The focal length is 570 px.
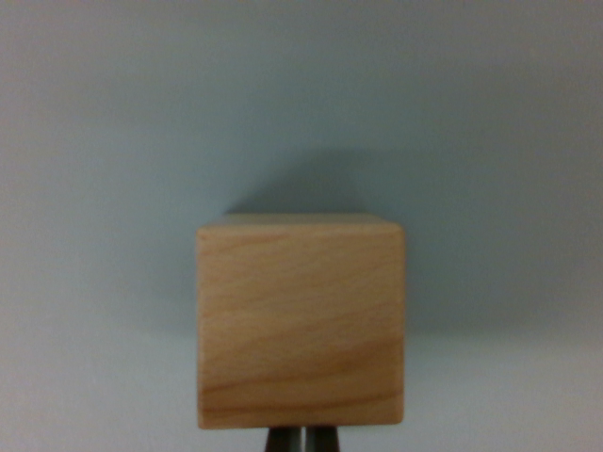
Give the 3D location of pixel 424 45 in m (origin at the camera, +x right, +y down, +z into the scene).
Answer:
(0.032, -0.051, 0.158)

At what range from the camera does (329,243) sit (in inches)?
4.58

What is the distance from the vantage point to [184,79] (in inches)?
6.16

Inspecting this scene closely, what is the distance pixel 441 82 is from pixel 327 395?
9.1 cm

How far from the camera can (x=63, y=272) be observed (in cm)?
16.0

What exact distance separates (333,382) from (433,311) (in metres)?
0.057

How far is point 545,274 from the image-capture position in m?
0.166

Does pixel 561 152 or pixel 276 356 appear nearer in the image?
pixel 276 356

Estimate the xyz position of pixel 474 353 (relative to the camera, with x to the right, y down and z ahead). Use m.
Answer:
(0.049, 0.035, 0.168)

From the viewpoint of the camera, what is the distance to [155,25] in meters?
0.155

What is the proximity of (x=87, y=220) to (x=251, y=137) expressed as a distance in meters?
0.051

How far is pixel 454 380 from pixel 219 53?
114mm

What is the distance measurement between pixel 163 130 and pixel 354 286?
0.244 feet

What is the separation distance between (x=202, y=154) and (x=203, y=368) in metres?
0.064

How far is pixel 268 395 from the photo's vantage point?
11.9 cm

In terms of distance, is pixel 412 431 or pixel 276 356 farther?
pixel 412 431

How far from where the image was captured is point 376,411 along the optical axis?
0.392ft

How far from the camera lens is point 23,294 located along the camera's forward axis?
16.0cm

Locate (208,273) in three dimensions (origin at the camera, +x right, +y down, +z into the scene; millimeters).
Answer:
(-20, 8, 116)

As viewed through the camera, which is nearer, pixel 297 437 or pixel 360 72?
pixel 297 437

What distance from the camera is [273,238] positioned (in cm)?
11.6
